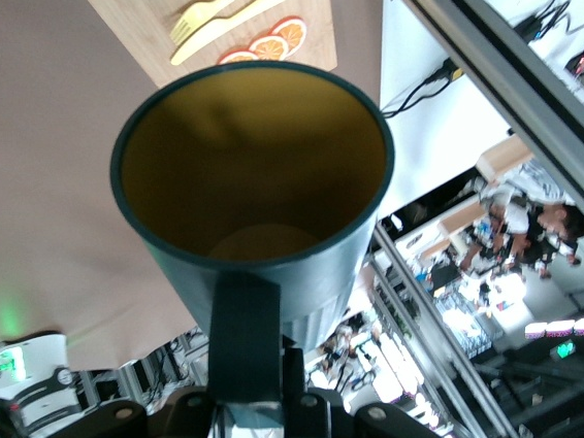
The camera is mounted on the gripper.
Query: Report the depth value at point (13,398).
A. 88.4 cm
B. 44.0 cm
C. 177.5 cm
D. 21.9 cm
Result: A.
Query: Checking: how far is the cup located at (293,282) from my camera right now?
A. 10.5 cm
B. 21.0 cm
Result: A.
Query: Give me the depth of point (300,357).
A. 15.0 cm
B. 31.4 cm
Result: A.
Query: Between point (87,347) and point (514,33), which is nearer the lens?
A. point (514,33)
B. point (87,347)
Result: A.
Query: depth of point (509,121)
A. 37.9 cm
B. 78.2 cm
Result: A.
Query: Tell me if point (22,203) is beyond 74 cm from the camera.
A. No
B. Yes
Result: A.
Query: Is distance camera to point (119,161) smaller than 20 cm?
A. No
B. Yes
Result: B.
